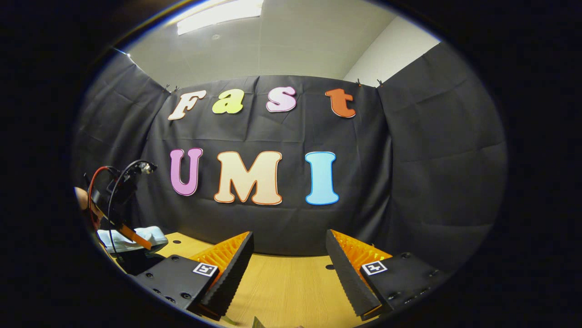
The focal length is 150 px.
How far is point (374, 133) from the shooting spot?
818mm

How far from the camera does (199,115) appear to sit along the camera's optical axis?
2.626ft

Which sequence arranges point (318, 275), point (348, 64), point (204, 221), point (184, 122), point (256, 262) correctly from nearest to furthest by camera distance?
point (318, 275), point (256, 262), point (204, 221), point (184, 122), point (348, 64)

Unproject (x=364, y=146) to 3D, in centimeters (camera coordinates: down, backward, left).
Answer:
(-14.6, -80.4, -44.6)

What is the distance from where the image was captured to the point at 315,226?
70.1cm

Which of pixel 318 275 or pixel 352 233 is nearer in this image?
pixel 318 275

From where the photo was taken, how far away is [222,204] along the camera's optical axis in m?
0.691

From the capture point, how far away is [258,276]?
0.451m

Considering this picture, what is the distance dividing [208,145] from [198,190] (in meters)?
0.301

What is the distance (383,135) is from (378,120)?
0.137 metres

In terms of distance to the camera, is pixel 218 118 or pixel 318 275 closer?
pixel 318 275

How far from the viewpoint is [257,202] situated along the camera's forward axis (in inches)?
28.07

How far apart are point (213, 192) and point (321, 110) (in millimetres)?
837

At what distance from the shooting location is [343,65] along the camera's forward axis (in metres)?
1.679

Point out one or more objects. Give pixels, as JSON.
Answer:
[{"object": "ceiling light", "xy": [218, 13]}]

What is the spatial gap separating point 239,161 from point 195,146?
1.061 ft

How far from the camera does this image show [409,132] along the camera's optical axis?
650 mm

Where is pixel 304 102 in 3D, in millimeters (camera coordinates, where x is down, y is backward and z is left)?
(-473, -854, -84)
